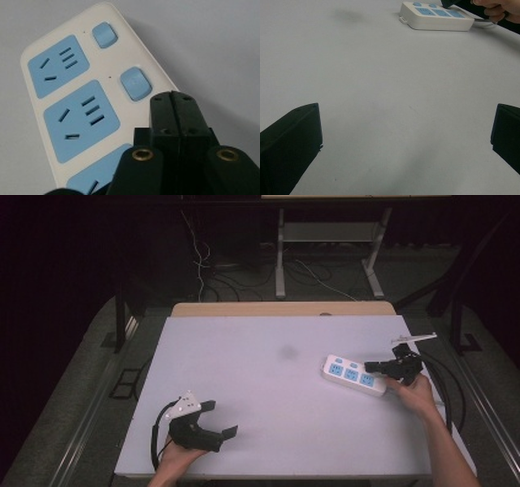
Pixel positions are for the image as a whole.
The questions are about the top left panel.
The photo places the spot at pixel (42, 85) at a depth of 14.8 cm.
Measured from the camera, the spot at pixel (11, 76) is 20.6 cm away.
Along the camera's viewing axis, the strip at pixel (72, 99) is 13.5 cm out.
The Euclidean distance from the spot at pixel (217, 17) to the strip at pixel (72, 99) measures 10.7 cm.
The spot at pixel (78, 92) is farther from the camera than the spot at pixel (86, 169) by 2.2 cm.
